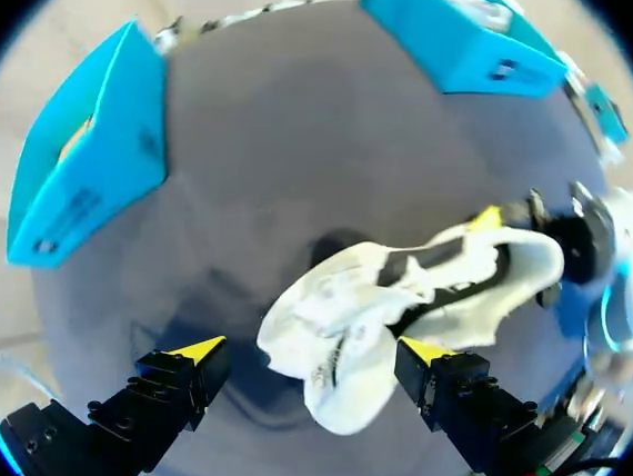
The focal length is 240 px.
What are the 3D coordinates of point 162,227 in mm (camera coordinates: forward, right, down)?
(249, -192, -16)

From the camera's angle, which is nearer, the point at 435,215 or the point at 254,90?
the point at 435,215

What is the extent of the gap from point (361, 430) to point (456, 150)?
1.247ft

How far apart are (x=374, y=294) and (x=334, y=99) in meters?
0.24

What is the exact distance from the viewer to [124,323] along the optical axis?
23.4 cm

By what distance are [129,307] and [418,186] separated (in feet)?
1.33

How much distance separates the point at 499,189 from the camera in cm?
25.0

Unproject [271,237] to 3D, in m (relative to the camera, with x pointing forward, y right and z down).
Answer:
(0.246, -0.047, -0.001)

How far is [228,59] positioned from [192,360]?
412 millimetres

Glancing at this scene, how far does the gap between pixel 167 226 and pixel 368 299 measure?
0.805 ft

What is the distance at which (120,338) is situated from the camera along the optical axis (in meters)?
0.23

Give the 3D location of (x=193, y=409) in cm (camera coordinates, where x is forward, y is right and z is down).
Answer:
(5.9, -4.5, 6.1)

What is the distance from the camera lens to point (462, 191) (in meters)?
0.25

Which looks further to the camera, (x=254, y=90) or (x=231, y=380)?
(x=254, y=90)

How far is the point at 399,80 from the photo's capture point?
27.1 centimetres

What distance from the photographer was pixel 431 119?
262mm

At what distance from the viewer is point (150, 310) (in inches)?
9.30

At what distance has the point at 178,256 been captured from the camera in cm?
24.4

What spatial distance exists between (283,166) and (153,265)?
202 millimetres

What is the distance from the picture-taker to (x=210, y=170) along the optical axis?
0.842 feet
